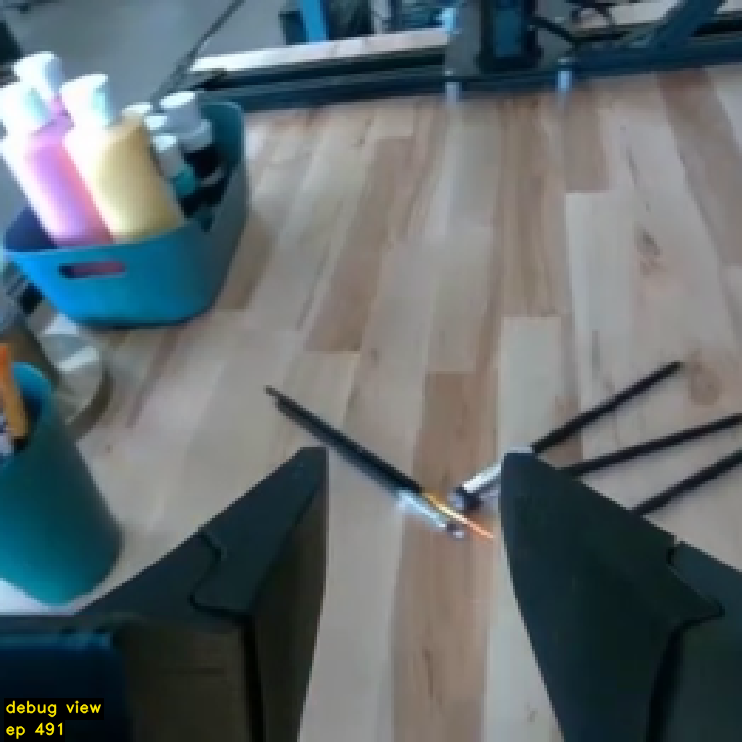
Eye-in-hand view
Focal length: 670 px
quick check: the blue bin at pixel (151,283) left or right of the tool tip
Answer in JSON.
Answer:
{"result": "left"}
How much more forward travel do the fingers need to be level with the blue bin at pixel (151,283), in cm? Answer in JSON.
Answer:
{"result_cm": 34.5}
